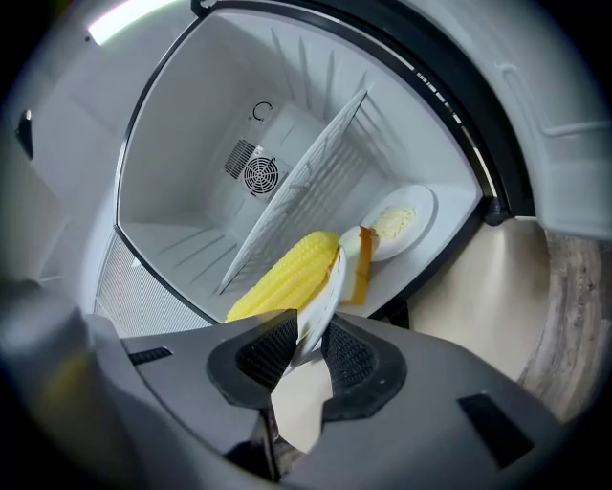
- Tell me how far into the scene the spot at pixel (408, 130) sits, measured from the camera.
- 4.7 inches from the camera.
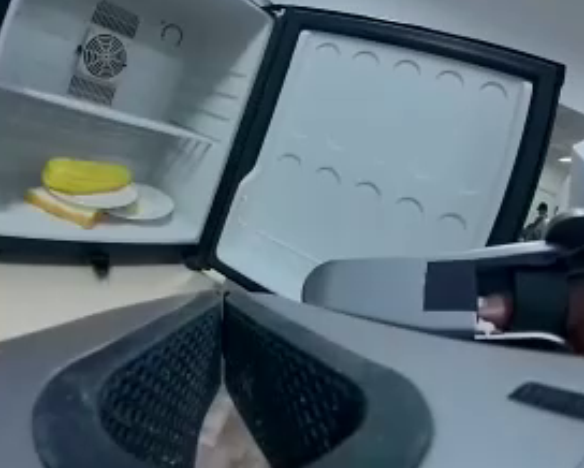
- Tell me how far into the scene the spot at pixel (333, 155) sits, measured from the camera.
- 17.8 inches from the camera.
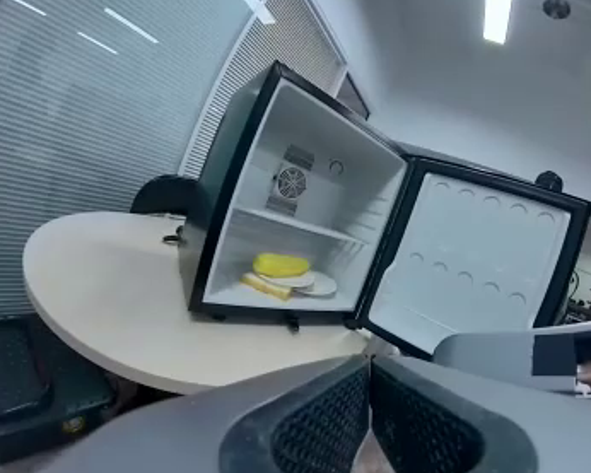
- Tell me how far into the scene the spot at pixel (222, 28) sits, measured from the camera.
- 47.4 inches from the camera.
